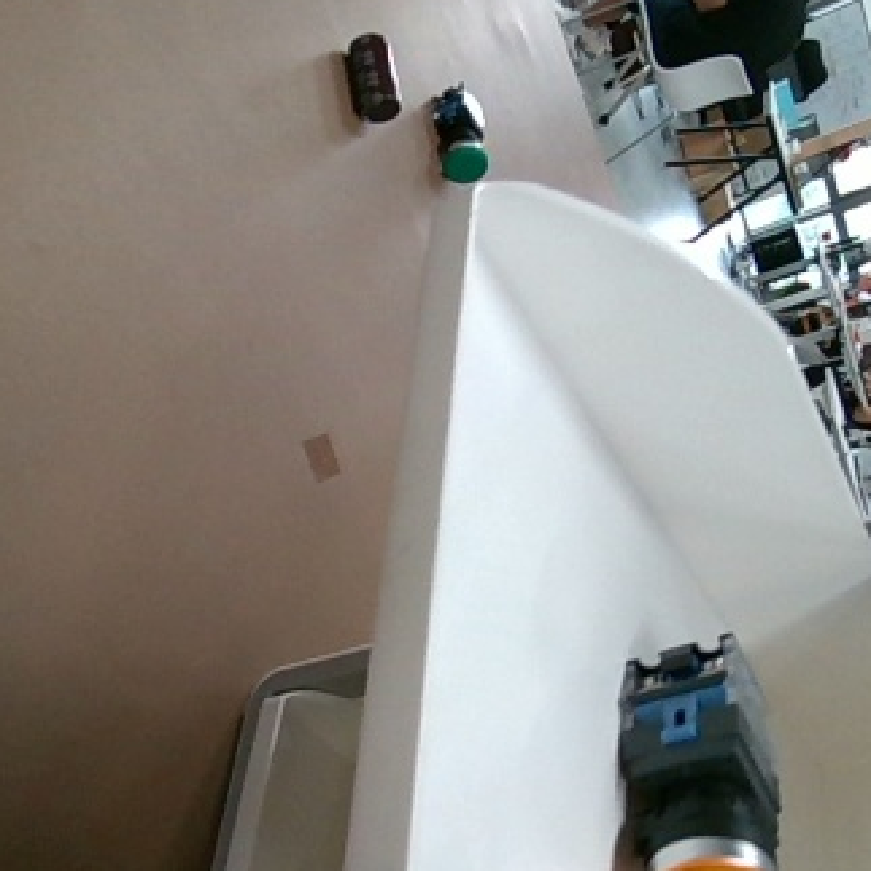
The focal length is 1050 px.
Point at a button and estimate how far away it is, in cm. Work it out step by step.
Pixel: (705, 815)
Edge pixels: (620, 834), (778, 799)
Size in the image = √((778 - 620)² + (834 - 799)²) = 162 px
Real size ≈ 3.9 cm
Distance from the camera = focal length × real size / size in the image = 1050 × 3.9 / 162 = 25.3 cm
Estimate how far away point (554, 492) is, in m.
0.268
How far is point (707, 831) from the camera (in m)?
0.231
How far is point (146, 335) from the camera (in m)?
0.467
